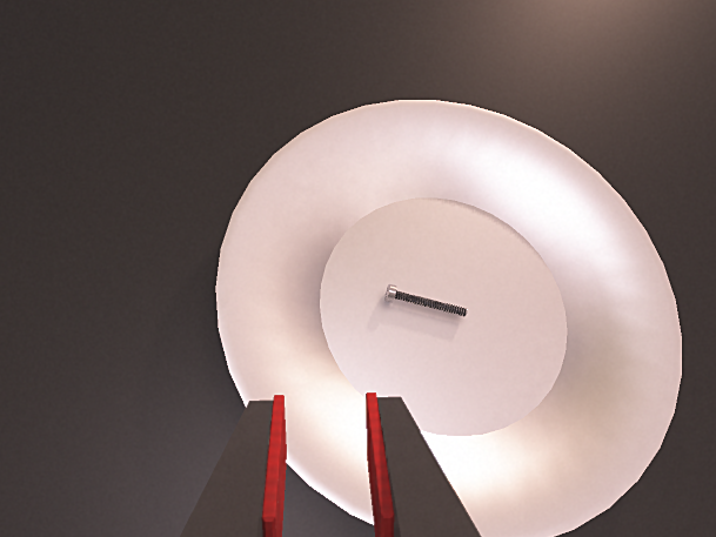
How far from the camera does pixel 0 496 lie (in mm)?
195

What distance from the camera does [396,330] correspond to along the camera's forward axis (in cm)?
23.3

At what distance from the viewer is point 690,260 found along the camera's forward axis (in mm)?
271

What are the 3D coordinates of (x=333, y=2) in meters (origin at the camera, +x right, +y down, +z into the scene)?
(-0.010, -0.106, 0.291)

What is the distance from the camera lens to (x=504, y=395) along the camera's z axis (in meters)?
0.231

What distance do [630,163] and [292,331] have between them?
0.500 feet

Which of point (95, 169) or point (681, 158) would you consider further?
point (681, 158)

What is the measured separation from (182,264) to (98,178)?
42mm

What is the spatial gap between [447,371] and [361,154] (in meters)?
0.078

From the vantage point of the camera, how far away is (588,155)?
0.283 m

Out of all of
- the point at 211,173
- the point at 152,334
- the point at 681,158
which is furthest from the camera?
the point at 681,158

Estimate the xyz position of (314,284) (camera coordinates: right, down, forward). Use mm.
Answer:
(-14, 5, 233)

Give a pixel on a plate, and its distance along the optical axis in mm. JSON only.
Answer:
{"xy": [482, 242], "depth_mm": 253}

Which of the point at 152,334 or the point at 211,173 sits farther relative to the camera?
the point at 211,173

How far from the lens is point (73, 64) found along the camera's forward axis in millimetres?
256

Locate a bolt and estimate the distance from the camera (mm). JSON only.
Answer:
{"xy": [422, 301], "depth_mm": 235}

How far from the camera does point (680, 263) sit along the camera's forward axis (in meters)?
0.270

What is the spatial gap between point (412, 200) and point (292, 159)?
0.045 m

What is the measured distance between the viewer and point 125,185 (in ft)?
0.789
